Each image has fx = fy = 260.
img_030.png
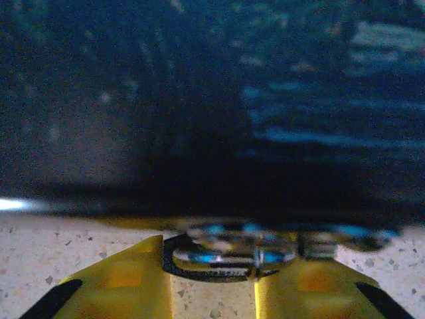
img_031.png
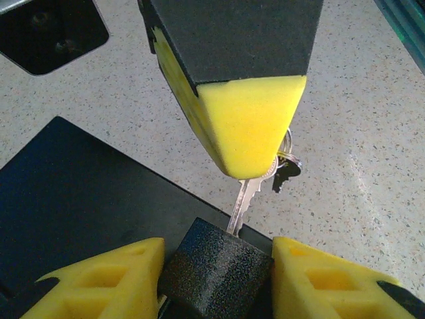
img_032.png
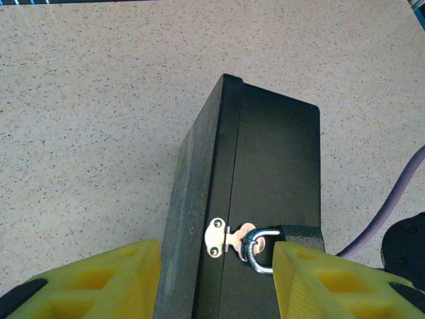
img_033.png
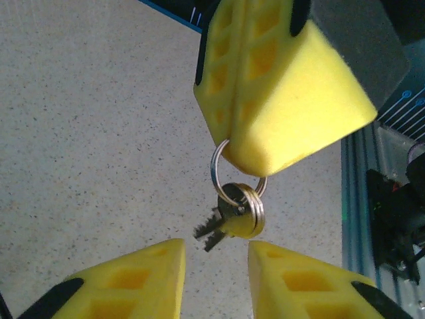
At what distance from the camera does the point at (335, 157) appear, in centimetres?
50.1 cm.
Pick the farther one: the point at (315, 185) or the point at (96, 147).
The point at (315, 185).
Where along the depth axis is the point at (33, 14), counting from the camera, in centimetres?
45.5 cm.
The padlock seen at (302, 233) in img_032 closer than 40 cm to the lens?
Yes.
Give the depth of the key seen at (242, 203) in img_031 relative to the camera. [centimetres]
9.8 cm.
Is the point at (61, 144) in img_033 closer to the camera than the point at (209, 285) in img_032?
No.
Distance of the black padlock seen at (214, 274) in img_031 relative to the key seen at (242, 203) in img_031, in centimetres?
2.8 cm.
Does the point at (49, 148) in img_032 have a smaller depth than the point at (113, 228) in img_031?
No.
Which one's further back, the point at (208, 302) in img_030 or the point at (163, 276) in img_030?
The point at (208, 302) in img_030.
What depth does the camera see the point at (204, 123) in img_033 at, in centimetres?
43.3 cm.
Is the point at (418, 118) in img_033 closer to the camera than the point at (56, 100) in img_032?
No.
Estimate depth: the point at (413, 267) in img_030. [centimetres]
10.3 cm.
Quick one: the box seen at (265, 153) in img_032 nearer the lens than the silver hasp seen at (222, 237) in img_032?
No.
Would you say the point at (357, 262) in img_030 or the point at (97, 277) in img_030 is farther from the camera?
The point at (357, 262) in img_030.
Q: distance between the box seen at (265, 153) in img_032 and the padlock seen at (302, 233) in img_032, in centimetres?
5.8 cm.
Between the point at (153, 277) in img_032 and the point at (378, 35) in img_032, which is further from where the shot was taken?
The point at (378, 35) in img_032.
